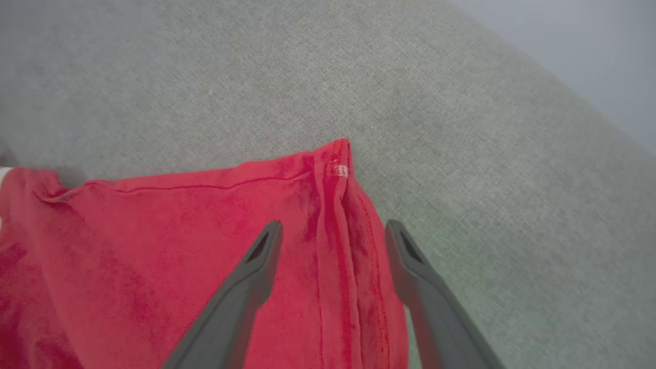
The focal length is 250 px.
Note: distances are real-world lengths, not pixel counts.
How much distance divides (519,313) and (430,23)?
217mm

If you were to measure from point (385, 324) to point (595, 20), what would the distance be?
343 millimetres

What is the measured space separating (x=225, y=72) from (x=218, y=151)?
62 mm

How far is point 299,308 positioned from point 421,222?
3.48 inches

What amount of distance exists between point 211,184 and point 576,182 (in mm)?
246

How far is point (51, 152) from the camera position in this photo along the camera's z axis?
6.96 inches

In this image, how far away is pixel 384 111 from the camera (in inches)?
6.97

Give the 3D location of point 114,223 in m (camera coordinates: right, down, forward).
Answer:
(-0.137, 0.026, 0.161)

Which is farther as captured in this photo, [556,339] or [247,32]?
[247,32]

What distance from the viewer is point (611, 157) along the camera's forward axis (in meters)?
0.177

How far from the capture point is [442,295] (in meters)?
0.071

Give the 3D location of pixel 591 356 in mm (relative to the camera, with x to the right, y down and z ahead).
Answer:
(156, 103, 140)

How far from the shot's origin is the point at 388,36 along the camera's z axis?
0.197m

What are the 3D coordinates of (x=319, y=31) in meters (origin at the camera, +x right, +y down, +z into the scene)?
(-0.006, -0.118, 0.196)

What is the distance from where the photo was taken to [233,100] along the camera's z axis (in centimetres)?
17.8

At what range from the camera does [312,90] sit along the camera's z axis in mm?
181

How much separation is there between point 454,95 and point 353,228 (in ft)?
0.405

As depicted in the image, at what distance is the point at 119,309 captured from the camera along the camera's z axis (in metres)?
0.147

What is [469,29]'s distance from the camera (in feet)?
0.669
